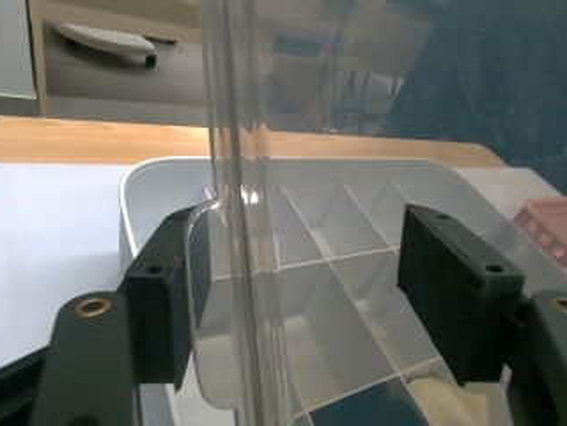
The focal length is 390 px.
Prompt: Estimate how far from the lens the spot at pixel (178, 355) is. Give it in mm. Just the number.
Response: 76

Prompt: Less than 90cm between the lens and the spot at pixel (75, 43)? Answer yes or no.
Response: no

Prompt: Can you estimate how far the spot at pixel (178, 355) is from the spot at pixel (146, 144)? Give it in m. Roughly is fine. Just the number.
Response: 0.36

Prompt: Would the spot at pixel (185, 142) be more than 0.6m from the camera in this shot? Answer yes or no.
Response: no

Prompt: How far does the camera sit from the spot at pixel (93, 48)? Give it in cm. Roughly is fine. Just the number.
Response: 167

